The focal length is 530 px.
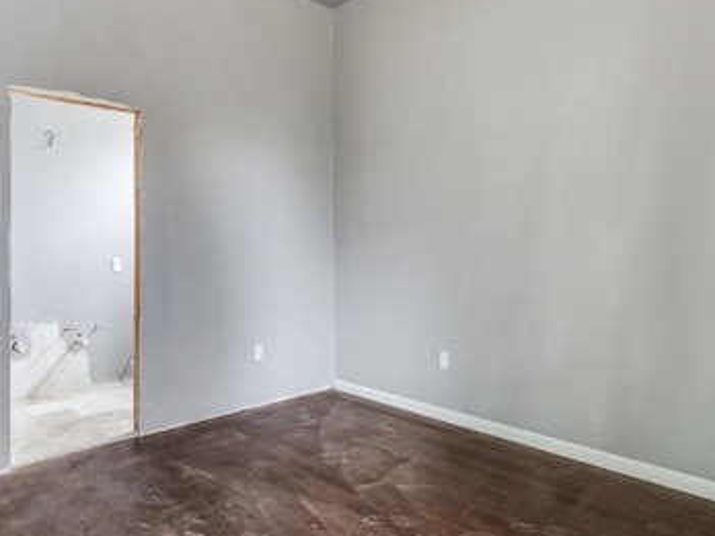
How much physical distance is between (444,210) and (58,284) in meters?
3.43

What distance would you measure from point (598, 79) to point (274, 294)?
2.54 m

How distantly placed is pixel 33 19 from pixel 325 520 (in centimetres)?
302

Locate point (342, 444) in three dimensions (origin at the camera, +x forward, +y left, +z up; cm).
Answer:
(329, 12, -110)

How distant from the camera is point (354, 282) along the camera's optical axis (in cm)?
436

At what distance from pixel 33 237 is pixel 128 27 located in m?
2.22

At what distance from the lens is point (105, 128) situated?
4694mm

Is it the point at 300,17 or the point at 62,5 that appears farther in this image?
the point at 300,17

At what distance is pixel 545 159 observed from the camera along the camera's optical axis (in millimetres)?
3265

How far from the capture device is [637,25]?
291 centimetres

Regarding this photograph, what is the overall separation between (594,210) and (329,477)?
81.2 inches

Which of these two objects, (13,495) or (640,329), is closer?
(13,495)

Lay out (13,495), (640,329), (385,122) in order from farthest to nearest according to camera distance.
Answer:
(385,122), (640,329), (13,495)

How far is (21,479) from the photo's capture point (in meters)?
2.66

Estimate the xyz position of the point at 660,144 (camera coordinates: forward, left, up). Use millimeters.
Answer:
(2860, -1516, 625)

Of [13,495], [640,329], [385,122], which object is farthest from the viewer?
[385,122]

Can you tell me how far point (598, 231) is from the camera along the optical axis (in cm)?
307

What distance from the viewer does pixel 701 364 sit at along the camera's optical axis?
276cm

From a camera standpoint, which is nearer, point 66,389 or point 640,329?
point 640,329

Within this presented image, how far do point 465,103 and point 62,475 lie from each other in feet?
10.9

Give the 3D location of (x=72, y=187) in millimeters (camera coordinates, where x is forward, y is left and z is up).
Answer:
(4587, 2597, 724)

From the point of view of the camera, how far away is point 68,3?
9.56ft

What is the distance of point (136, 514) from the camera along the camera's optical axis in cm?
239
